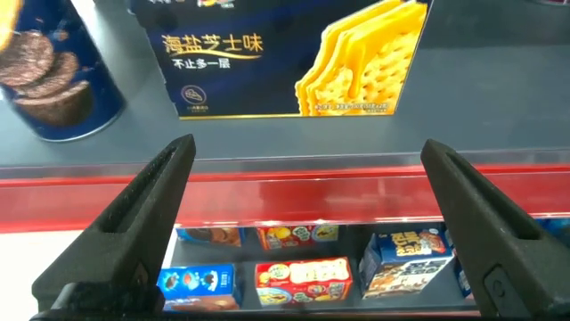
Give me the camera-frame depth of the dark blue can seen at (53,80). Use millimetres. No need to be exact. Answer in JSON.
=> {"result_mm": 173}
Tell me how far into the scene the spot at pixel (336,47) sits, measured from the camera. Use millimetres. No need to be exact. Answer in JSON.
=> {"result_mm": 169}
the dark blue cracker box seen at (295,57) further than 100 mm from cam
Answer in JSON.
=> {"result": true}
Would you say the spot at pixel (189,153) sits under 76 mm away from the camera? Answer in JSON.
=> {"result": false}
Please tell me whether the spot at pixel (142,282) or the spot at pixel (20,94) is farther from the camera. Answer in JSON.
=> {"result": "spot at pixel (20,94)"}
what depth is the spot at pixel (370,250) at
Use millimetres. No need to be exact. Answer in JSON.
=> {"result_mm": 419}
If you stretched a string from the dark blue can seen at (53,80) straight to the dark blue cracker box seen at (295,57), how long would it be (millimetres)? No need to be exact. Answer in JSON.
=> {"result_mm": 146}
